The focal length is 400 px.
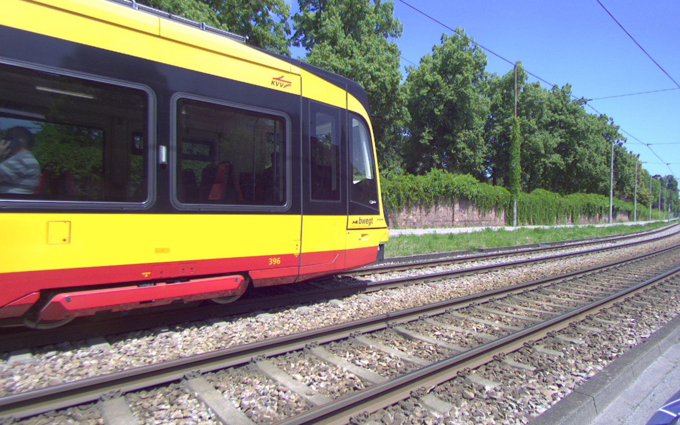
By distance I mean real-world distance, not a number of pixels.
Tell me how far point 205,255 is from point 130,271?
0.80m

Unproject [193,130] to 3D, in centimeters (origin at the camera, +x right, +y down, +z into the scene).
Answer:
(-254, -137, 704)

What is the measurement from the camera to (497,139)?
3932 centimetres

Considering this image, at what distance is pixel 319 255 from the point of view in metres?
5.77

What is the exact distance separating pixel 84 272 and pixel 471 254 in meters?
11.5

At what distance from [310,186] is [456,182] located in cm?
2226

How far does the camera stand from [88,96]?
18.3ft

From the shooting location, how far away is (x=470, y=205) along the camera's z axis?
92.4ft

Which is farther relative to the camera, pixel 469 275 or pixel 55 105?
pixel 469 275

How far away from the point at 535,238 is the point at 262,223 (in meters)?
16.0

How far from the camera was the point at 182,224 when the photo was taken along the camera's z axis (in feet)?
15.0

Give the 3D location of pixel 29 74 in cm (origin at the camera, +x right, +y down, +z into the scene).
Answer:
(-277, -118, 365)

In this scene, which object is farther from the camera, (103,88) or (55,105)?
(55,105)

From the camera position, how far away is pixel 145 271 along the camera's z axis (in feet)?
14.2

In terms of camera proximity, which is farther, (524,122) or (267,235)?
(524,122)

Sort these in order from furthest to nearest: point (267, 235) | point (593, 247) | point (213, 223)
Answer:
point (593, 247), point (267, 235), point (213, 223)

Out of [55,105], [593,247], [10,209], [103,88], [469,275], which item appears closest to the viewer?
[10,209]

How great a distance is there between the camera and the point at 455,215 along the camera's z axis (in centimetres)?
2679

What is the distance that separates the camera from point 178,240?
4.57 metres

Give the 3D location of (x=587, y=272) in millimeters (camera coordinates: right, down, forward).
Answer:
(6124, 1411, 9802)

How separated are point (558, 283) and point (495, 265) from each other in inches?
67.1

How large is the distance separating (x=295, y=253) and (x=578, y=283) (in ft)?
21.7

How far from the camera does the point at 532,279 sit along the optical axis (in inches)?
349
